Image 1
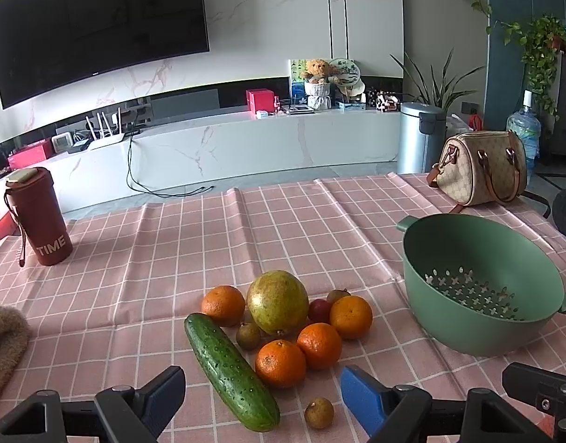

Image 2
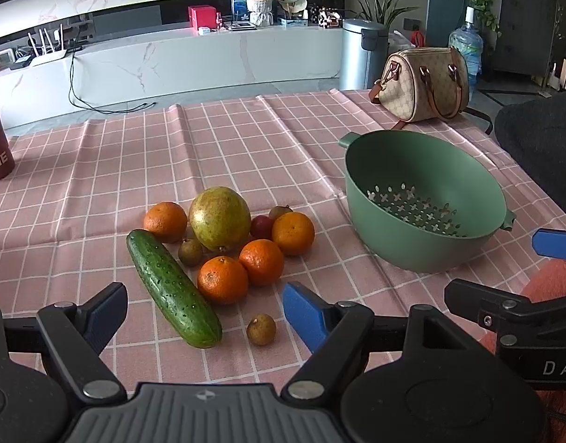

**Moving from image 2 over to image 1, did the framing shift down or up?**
up

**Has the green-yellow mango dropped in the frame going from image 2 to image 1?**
yes

